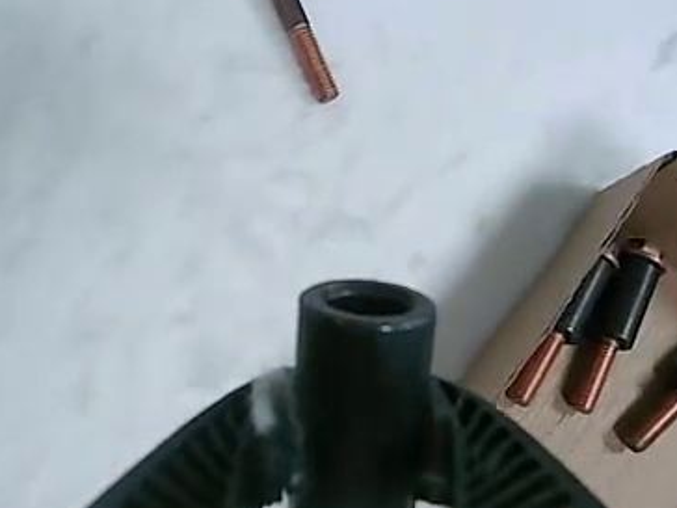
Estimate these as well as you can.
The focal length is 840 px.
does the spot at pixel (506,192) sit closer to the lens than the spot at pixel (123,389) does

No

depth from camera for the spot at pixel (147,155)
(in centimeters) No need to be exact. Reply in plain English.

The depth of the spot at pixel (147,155) is 35 cm.

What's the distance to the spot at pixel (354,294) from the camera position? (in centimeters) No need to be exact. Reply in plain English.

Relative to the camera, the spot at pixel (354,294) sits at a depth of 13 cm.

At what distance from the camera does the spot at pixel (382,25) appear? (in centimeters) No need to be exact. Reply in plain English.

The photo places the spot at pixel (382,25) at a depth of 38 cm.

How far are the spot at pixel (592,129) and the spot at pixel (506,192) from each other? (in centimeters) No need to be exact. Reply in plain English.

The straight-line distance between the spot at pixel (592,129) and the spot at pixel (506,192) is 6 cm.

